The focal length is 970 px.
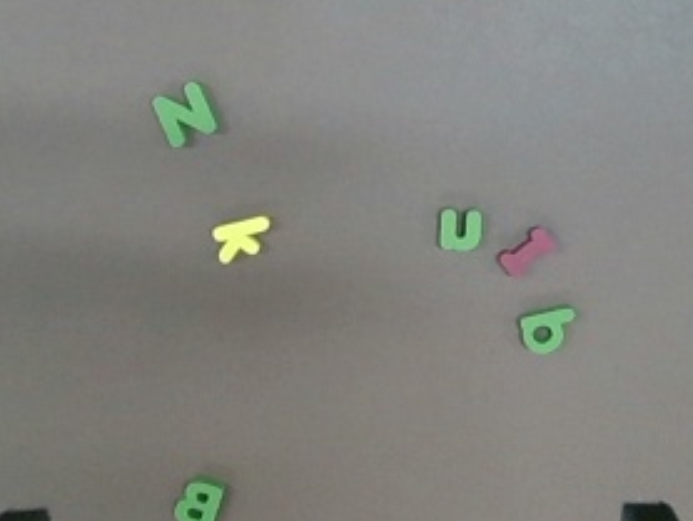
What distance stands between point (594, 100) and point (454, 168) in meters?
0.089

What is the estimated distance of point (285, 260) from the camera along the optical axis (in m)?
0.578

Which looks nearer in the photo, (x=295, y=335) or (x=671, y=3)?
(x=671, y=3)

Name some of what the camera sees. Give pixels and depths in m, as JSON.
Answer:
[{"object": "green letters", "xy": [200, 504], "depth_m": 0.608}]

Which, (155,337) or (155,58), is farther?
(155,337)

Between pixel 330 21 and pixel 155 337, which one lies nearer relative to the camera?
pixel 330 21

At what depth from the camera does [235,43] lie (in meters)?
0.552

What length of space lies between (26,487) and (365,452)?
21.1cm

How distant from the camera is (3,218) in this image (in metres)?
0.586

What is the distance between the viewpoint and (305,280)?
0.580m

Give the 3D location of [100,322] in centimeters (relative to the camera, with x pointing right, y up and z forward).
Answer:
(-14.7, -3.6, 59.5)

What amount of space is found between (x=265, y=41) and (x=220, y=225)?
0.366 ft

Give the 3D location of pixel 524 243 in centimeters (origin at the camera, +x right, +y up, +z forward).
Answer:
(10.5, 1.1, 56.3)

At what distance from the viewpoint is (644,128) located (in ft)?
1.789

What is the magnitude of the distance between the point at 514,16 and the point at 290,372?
0.818 feet

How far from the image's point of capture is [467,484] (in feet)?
1.969

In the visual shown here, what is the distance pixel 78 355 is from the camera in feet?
1.970

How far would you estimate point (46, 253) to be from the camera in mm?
588
